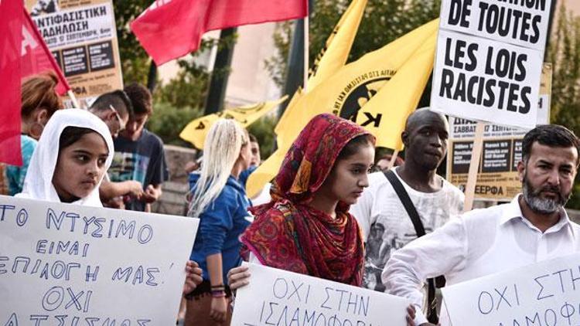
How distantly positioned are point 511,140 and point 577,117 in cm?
1068

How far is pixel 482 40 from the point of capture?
6574 mm

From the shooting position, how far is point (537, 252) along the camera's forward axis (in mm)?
5340

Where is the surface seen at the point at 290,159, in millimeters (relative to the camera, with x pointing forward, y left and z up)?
(5277, -2, 14)

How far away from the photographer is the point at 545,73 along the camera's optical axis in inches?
377

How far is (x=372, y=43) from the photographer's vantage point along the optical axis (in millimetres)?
16906

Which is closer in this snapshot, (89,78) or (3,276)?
(3,276)

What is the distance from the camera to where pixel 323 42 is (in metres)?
16.8

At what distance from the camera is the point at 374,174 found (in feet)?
22.4

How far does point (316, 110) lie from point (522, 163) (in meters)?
3.50

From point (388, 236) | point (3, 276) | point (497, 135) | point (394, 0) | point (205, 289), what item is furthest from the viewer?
point (394, 0)

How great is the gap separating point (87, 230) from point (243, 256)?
2.32 feet

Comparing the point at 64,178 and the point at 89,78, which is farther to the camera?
the point at 89,78

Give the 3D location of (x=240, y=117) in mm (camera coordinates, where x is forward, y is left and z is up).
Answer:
(12500, 475, 445)

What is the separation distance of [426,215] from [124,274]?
2127 mm

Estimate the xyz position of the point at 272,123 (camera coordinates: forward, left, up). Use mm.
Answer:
(21172, 285, 652)

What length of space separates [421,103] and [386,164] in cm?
531

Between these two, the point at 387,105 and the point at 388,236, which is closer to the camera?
the point at 388,236

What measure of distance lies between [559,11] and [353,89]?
1407 cm

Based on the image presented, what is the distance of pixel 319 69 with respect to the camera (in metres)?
9.77

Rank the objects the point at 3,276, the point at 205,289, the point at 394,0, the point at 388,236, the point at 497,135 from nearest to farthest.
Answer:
1. the point at 3,276
2. the point at 388,236
3. the point at 205,289
4. the point at 497,135
5. the point at 394,0

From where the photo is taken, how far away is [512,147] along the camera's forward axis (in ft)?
31.0

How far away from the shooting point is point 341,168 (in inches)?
208
